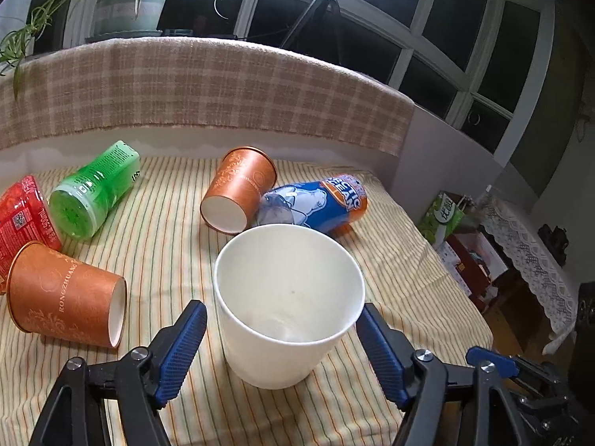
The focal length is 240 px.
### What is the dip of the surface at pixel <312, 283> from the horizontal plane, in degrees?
About 80°.

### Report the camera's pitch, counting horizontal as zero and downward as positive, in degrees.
About 37°.

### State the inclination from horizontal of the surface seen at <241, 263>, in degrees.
About 73°.

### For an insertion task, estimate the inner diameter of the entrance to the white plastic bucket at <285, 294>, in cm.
About 7.1 cm.

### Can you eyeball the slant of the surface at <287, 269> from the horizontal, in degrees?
About 74°.

